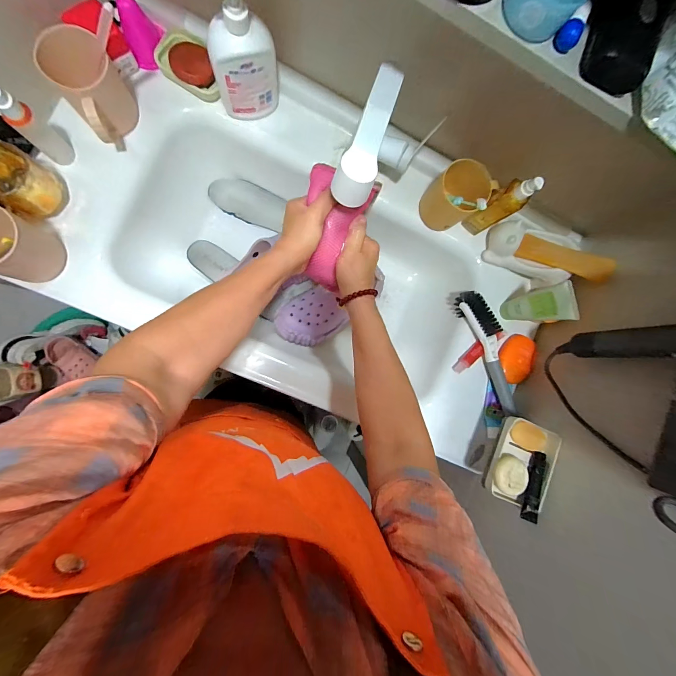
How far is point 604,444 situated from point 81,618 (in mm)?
531

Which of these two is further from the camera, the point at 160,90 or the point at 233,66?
the point at 160,90

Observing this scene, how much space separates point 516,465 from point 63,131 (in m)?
0.90

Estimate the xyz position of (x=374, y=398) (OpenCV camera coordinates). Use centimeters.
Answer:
(4.6, 7.6, 39.7)

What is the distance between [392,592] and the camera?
21.2cm

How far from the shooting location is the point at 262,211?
0.70m

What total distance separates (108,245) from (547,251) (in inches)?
29.34

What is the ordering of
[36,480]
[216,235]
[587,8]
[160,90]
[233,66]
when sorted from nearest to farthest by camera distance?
1. [36,480]
2. [587,8]
3. [233,66]
4. [160,90]
5. [216,235]

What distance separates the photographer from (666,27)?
0.867 ft

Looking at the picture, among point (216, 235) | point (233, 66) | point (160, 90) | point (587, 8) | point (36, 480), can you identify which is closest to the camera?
point (36, 480)

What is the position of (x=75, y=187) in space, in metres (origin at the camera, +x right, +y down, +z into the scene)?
(-0.433, -0.247, 0.520)

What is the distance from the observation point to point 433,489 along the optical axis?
0.992 ft

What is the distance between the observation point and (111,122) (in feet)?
1.61

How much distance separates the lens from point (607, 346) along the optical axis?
0.41 m

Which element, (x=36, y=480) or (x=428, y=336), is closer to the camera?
(x=36, y=480)

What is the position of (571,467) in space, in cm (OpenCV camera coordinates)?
(32.7, 18.1, 44.3)

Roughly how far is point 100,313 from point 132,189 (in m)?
0.22

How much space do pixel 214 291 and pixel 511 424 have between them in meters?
0.47

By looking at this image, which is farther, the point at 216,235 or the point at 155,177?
the point at 216,235

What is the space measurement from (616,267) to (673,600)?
416 mm

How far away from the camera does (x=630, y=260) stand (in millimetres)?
460

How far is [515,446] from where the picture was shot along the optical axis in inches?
19.21

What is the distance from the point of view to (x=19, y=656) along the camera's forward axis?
0.12 metres
